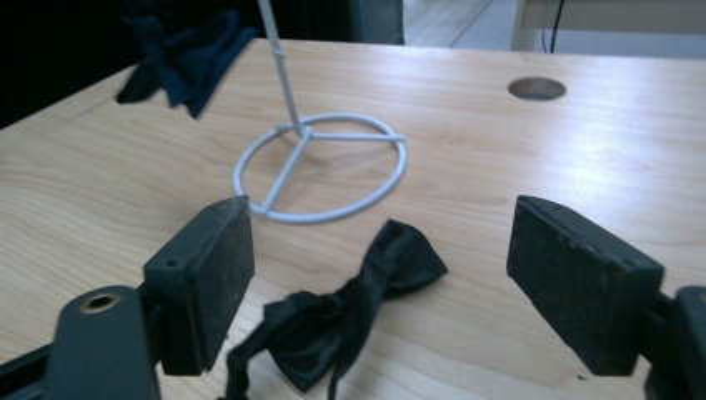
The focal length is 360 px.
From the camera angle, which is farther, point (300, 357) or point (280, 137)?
point (280, 137)

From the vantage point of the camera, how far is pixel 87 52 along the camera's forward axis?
1.002 m

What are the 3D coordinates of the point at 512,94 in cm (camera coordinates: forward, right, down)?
(33.4, 14.8, -9.8)

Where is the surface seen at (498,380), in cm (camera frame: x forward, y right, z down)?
(15.6, 6.3, 7.8)

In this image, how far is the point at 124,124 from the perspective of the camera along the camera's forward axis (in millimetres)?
392

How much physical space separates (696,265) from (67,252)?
0.381 m

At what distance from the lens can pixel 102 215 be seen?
0.278 meters

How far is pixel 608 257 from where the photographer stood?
2.58 inches

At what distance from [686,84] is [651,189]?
0.512 ft

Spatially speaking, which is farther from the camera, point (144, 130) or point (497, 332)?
point (144, 130)

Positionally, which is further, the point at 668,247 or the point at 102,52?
the point at 102,52

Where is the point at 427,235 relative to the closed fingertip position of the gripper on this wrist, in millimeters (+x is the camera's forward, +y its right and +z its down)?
(108, 37, 15)

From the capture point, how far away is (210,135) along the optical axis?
1.140 ft

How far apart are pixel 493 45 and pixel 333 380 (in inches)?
85.97

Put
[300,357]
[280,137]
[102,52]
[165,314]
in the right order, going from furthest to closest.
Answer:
1. [102,52]
2. [280,137]
3. [300,357]
4. [165,314]

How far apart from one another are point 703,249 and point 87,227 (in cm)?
39.2

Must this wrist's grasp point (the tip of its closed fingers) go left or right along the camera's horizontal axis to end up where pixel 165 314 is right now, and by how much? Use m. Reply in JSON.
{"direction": "left", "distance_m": 0.043}

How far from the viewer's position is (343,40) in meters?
1.455

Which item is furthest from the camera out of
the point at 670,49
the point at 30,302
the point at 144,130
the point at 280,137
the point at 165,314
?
the point at 670,49

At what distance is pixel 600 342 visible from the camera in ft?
0.221

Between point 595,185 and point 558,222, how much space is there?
0.620ft

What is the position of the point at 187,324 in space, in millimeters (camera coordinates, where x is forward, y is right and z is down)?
(66, -30, 23)

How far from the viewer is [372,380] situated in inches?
6.39

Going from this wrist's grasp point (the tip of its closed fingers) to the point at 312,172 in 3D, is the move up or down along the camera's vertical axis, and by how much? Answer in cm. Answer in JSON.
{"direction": "up", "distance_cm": 2.8}

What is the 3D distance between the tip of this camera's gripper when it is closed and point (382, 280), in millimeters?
64

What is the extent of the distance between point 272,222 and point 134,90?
121 millimetres

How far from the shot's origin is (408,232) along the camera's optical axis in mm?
201
